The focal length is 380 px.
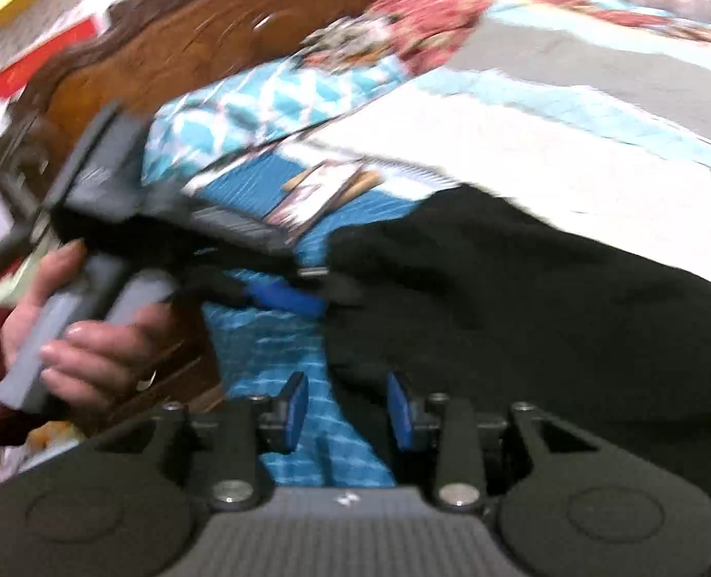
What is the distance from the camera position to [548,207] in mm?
336

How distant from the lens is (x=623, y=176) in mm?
350

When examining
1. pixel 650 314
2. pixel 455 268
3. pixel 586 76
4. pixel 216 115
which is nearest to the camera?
pixel 650 314

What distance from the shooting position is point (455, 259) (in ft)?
0.88

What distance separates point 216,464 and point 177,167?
2.549ft

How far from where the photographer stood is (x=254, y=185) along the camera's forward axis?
60.7 centimetres

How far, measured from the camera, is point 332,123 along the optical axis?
2.398 ft

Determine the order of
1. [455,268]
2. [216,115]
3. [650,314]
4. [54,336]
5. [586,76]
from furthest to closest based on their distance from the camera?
[216,115]
[586,76]
[455,268]
[650,314]
[54,336]

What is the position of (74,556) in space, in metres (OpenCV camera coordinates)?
(-0.039, 0.037, 0.032)

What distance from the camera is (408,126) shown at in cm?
61.8

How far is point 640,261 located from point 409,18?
0.96 m

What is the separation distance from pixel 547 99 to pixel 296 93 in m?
0.48

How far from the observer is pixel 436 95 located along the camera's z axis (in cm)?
71.6

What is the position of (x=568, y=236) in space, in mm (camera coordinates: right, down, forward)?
(158, -39, 252)

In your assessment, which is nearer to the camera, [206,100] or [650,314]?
[650,314]

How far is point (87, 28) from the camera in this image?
0.72m

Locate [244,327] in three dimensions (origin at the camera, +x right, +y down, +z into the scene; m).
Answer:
(-0.092, 0.032, 0.308)

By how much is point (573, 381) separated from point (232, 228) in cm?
19.6

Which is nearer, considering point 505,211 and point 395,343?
point 395,343

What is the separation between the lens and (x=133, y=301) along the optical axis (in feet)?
0.58

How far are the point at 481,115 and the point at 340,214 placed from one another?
1.198 feet

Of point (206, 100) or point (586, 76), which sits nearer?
point (586, 76)

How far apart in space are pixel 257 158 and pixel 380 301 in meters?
0.56
